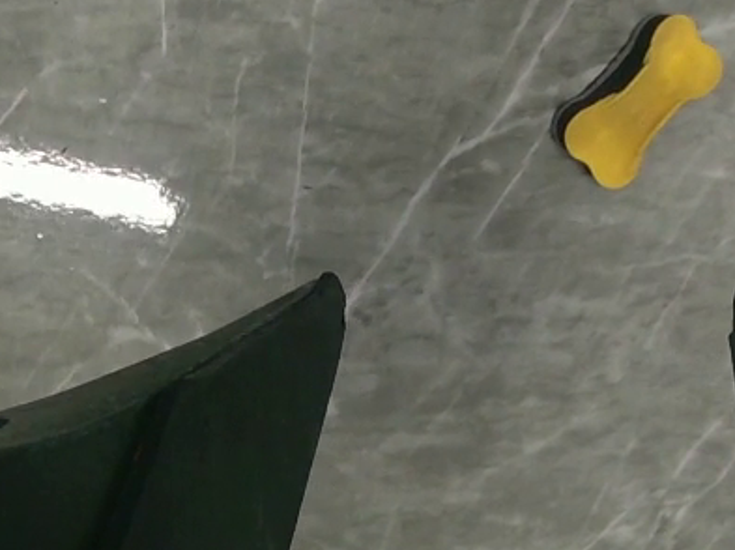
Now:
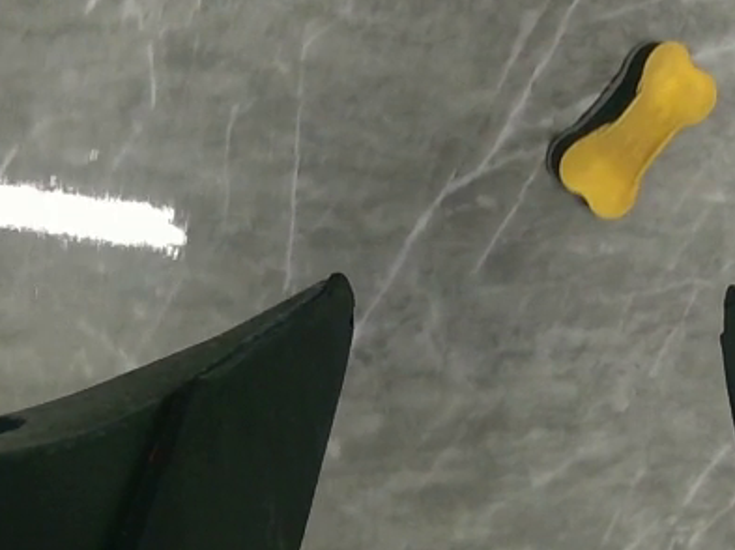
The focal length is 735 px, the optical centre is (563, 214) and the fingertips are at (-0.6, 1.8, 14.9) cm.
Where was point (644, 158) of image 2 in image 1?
[648, 130]
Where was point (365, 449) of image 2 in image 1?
[361, 409]
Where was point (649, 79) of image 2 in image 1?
[657, 51]
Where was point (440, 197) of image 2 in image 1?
[445, 160]
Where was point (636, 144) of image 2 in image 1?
[641, 116]
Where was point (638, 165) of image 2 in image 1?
[642, 137]
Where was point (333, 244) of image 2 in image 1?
[337, 202]
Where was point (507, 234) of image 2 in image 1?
[510, 200]
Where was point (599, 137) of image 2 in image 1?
[604, 107]
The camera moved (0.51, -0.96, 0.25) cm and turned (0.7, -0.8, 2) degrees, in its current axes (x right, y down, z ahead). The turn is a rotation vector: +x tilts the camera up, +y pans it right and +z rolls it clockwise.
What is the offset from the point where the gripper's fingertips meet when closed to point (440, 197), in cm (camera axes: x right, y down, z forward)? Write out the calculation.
In image 1: (445, 160)
Lens distortion: small
With the camera's turn undone = (445, 160) rotated by (-0.7, 0.8, -2) degrees = (454, 173)
Parallax in y = 173 - 197 = -24 px
Pixels from centre = 173 - 214 = -41 px
Depth = (focal length * move down - pixels from centre * move ahead) / parallax = (735 * (-0.96) - (-41) * 0.25) / (-24) = (-705.6 - (-10.25)) / (-24) = -695.35 / (-24) = 29.0 cm
Right of the camera = (x - centre x) * depth / focal length = (440 - 563) * 29.0 / 735 = -4.9 cm
Down from the camera = (y - centre y) * depth / focal length = (197 - 214) * 29.0 / 735 = -0.7 cm
Offset = (right, down, depth) - fingertips = (-4.9, -0.7, 29.0) - (-0.6, 1.8, 14.9) = (-4.3, -2.5, 14.1) cm
Between the fingers? no
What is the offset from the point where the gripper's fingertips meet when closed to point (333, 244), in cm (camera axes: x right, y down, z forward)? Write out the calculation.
In image 1: (337, 202)
Lens distortion: small
With the camera's turn undone = (337, 202) rotated by (-0.7, 0.8, -2) degrees = (348, 219)
Parallax in y = 219 - 244 = -25 px
Pixels from centre = 219 - 214 = 5 px
Depth = (focal length * move down - pixels from centre * move ahead) / parallax = (735 * (-0.96) - 5 * 0.25) / (-25) = (-705.6 - 1.25) / (-25) = -706.85 / (-25) = 28.3 cm
Right of the camera = (x - centre x) * depth / focal length = (333 - 563) * 28.3 / 735 = -8.9 cm
Down from the camera = (y - centre y) * depth / focal length = (244 - 214) * 28.3 / 735 = 1.2 cm
Offset = (right, down, depth) - fingertips = (-8.9, 1.2, 28.3) - (-0.6, 1.8, 14.9) = (-8.3, -0.6, 13.4) cm
Between the fingers? no
